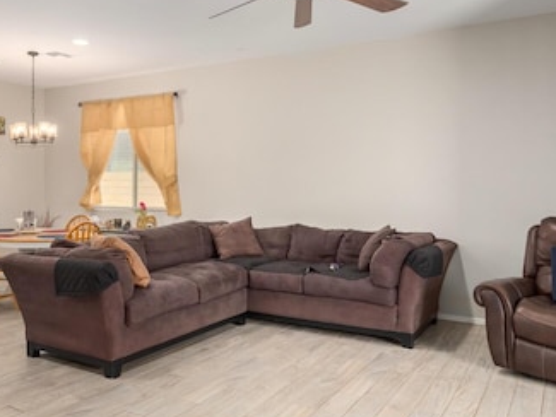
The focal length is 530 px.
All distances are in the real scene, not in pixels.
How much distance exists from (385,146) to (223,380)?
291 cm

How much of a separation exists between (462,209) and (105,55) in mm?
4047

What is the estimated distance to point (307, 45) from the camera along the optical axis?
216 inches

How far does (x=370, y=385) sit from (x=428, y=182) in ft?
7.63

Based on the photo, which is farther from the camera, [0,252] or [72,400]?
[0,252]

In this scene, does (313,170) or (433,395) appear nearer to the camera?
(433,395)

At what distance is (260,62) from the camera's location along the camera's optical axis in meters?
6.01

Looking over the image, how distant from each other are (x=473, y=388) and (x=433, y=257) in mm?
1094

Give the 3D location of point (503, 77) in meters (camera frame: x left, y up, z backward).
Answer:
(-1.98, 1.17, -4.83)

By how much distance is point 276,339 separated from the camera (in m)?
4.47

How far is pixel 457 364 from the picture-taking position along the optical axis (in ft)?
12.9

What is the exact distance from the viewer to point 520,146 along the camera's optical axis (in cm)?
479

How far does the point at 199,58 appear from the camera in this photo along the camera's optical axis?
6003mm

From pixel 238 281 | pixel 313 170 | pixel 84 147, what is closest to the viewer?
pixel 238 281

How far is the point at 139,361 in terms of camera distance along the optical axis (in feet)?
12.5

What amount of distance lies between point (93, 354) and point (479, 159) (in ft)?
12.0

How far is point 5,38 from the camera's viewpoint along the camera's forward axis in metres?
4.91

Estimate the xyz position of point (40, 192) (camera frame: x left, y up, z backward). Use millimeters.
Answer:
(3585, 248, -7734)

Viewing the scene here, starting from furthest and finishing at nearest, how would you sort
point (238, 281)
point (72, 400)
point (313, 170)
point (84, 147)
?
point (84, 147), point (313, 170), point (238, 281), point (72, 400)

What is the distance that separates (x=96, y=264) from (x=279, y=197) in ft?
9.47

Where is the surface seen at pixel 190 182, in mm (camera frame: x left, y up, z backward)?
(1098, 337, -6537)

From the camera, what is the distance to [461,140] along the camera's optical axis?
503 centimetres
